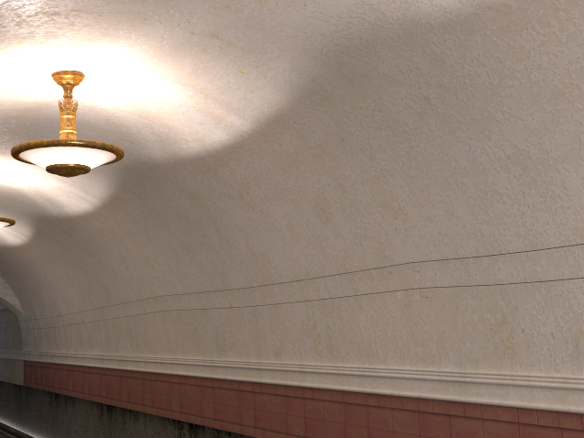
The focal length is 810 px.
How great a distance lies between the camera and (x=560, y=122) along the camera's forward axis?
5.40 metres

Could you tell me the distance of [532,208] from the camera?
597cm

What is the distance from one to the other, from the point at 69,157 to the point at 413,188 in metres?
2.98

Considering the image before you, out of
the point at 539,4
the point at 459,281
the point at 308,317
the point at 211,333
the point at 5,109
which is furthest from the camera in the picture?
the point at 211,333

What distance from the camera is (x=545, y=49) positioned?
5081 mm

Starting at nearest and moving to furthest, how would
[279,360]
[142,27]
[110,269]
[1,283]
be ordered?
[142,27] → [279,360] → [110,269] → [1,283]

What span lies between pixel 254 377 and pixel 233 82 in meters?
4.37

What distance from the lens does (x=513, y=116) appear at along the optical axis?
5.64 m

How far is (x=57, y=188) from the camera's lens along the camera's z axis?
12.0 metres

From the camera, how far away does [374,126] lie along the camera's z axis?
21.9 ft

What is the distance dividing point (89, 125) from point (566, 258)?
5.43 m

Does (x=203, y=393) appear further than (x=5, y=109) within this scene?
Yes

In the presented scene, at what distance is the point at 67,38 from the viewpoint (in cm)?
642

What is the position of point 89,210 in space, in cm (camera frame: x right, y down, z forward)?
(-312, -13, 1238)

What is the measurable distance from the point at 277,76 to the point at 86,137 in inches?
141

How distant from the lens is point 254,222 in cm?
916

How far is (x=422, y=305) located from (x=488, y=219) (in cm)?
127

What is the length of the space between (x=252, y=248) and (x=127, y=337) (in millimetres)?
5522

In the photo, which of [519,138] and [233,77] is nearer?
[519,138]

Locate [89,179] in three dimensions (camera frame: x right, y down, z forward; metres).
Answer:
(-2.79, -0.55, 11.08)

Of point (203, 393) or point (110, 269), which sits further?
point (110, 269)

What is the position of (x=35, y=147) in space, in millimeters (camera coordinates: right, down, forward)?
(-2202, -610, 6868)

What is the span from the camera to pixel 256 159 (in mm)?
8204
